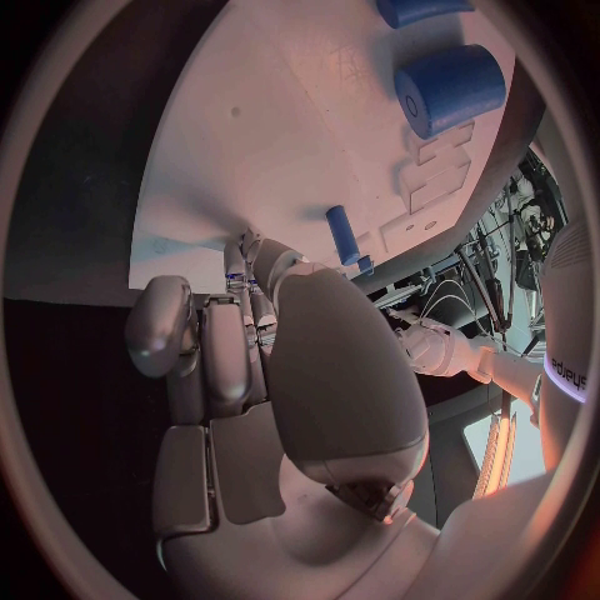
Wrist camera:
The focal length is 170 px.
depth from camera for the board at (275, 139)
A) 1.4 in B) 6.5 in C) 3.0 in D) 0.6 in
C

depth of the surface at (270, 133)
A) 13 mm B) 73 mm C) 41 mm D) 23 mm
B

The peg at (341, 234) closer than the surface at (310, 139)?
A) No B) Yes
A

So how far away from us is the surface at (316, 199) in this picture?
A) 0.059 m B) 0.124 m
B

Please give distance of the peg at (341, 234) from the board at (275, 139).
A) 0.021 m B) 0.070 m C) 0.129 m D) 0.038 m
B

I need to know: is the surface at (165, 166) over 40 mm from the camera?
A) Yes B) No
A

